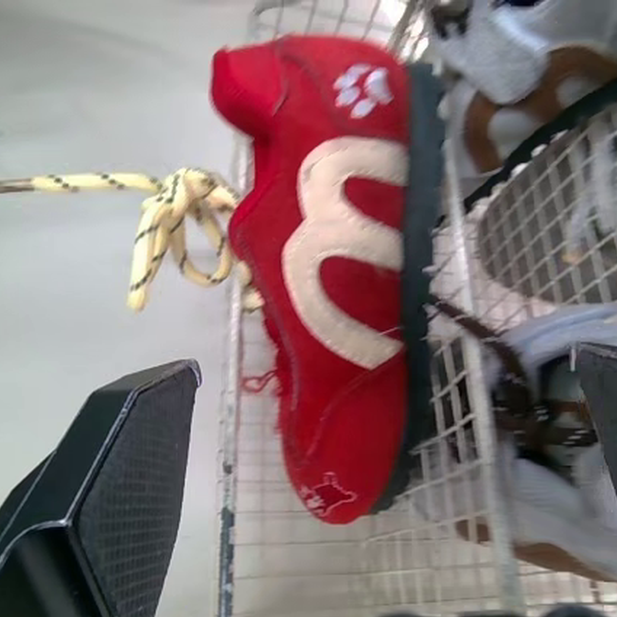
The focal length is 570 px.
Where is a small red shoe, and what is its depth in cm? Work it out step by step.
Pixel: (329, 232)
Edge pixels: (319, 37), (376, 510)
Span in the image = √((376 − 319)² + (510 − 37)²) = 476 px
True span ≈ 15.1 cm
Distance = focal length × true span ÷ span in the image = 570 × 15.1 ÷ 476 = 18.1 cm
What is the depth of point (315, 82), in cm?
16.8
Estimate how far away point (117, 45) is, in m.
0.336
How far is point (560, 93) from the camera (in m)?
0.187
